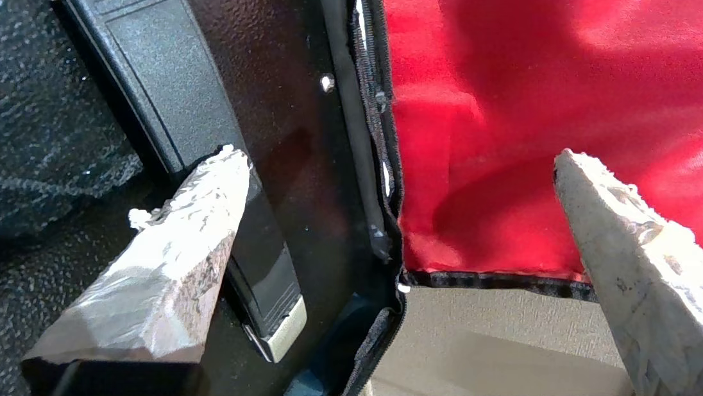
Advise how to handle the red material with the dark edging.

Grip it gently by its edge so the smooth surface isn't scratched or torn.

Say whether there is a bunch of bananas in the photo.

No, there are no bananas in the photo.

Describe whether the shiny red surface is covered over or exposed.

The red surface is exposed.

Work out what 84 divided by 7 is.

12

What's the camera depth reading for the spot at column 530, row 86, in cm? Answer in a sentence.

The estimated depth of the spot at column 530, row 86 from the camera is 22.2 centimeters.

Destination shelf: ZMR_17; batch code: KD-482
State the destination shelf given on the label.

ZMR_17

